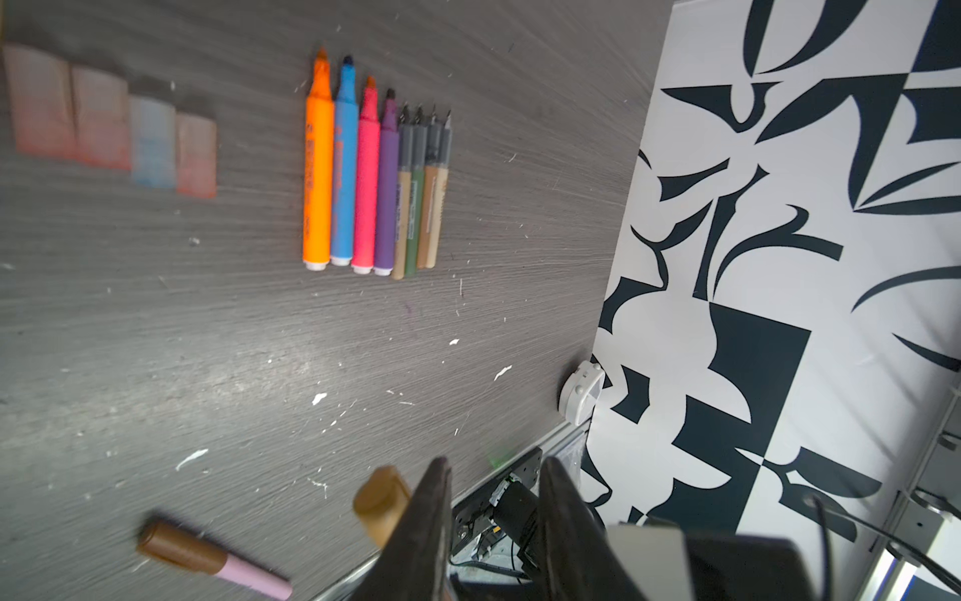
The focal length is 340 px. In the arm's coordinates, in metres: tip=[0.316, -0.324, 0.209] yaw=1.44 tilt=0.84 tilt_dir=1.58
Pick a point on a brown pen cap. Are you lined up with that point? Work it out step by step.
Brown pen cap: pixel (171, 545)
Spot straight below the gripper: (263, 296)
Gap right in the picture ≈ -0.076 m
Gap up in the picture ≈ -0.126 m
Picture right, in the arm's axes = (cos(yaw), sin(yaw)) = (cos(1.44), sin(1.44)) = (0.130, 0.991)
Picture up, in the arm's axes = (-sin(yaw), cos(yaw)) = (-0.991, 0.130)
Move = gap right * picture right + gap up * picture up = -0.076 * (0.130, 0.991) + (-0.126) * (-0.991, 0.130) = (0.115, -0.092) m
New position = tip + move = (0.316, -0.324) + (0.115, -0.092) = (0.431, -0.416) m
Distance to move = sqrt(0.115^2 + (-0.092)^2) = 0.147 m
Lined up (within 0.02 m)? 0.147 >= 0.02, so no
